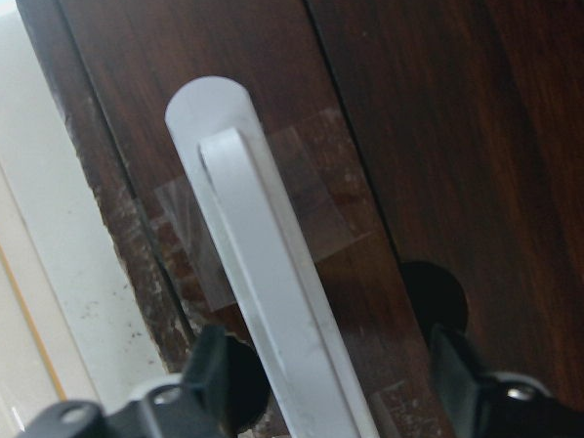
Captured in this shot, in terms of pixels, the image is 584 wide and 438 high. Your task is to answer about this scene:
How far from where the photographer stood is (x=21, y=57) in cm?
15.9

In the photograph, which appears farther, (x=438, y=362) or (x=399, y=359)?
(x=399, y=359)

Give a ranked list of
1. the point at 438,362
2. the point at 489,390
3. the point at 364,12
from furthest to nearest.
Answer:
the point at 364,12
the point at 438,362
the point at 489,390

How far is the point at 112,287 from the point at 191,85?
3.04 inches

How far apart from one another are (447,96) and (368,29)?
0.037 metres

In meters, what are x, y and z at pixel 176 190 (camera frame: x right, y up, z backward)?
(-0.040, 0.010, -0.160)

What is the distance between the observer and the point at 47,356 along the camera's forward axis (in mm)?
167

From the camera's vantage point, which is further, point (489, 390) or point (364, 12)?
point (364, 12)

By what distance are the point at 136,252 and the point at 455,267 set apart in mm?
116

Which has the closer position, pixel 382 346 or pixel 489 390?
pixel 489 390

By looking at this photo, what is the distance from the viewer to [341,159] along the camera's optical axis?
6.49 inches

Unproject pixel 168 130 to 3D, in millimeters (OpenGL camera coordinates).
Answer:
(-43, 31, -159)

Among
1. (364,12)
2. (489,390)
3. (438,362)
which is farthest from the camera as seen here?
(364,12)

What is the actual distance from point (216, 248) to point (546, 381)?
0.136m

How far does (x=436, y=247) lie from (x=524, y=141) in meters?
0.052

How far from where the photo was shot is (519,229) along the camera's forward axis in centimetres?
17.1

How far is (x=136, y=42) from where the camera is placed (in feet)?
0.515

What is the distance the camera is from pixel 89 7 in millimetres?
155

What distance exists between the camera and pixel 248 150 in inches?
5.31

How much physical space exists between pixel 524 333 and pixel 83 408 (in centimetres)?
15.3

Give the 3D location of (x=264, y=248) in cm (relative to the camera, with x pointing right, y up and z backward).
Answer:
(-0.8, -0.9, -13.4)

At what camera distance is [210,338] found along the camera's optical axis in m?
0.133

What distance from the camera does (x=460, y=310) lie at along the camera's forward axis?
0.171 metres
